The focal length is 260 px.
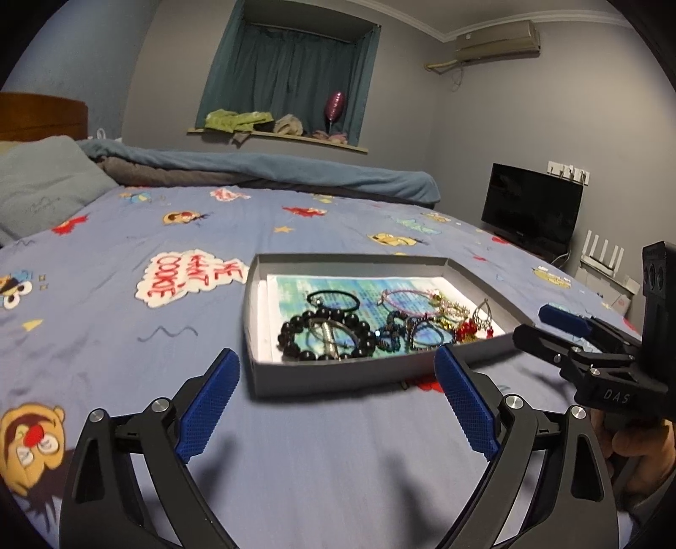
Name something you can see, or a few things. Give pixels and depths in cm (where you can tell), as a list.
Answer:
- dark television (532, 207): 122.7 cm
- black bead bracelet (290, 329)
- shallow grey tray (253, 320)
- air conditioner (499, 42)

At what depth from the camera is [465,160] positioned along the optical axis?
191.0 centimetres

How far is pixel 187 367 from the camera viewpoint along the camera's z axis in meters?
0.166

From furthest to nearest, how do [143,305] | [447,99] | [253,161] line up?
[447,99] → [253,161] → [143,305]

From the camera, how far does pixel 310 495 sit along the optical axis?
0.335ft

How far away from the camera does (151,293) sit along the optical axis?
0.236 meters

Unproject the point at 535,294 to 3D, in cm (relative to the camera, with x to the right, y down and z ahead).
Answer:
(38.2, 3.0, 40.1)

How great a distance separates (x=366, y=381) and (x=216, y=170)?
103.7cm

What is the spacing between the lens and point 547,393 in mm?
172

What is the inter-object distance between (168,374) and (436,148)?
107.78 inches

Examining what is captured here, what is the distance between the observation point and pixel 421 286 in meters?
0.363

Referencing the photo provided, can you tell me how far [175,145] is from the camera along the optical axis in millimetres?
1642

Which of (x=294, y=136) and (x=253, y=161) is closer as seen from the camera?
(x=253, y=161)

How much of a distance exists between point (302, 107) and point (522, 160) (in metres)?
2.209

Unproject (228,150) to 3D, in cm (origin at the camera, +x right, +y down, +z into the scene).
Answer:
(-92.1, -107.9, 184.5)

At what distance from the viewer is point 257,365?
0.486ft

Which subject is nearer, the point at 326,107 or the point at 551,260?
the point at 551,260

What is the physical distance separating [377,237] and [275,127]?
2052 millimetres
